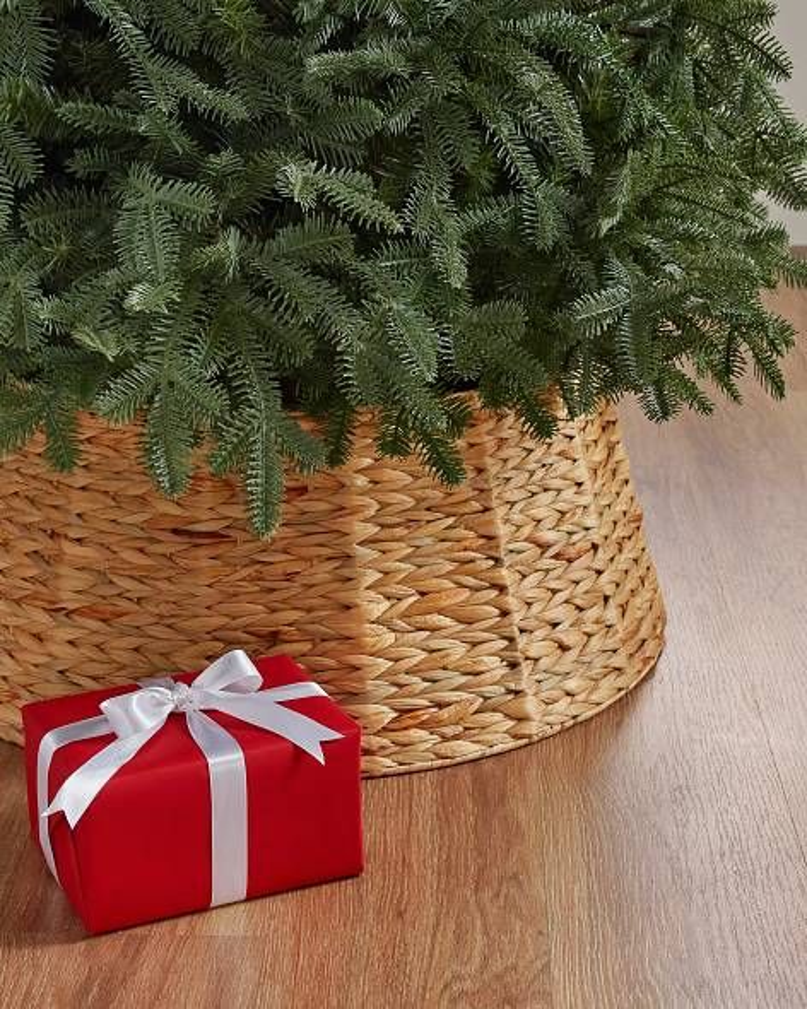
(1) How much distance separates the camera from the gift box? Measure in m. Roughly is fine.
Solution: 1.8 m.
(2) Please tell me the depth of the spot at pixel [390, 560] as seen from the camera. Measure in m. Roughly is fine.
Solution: 2.0 m.
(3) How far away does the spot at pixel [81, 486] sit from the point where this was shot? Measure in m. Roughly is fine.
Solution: 2.0 m.
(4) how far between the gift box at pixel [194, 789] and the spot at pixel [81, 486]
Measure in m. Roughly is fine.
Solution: 0.3 m.
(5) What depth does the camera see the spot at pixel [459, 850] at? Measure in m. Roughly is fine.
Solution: 1.9 m.
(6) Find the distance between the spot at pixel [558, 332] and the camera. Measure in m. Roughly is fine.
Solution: 1.9 m.
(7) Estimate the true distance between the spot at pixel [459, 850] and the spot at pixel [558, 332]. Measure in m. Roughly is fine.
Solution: 0.4 m.
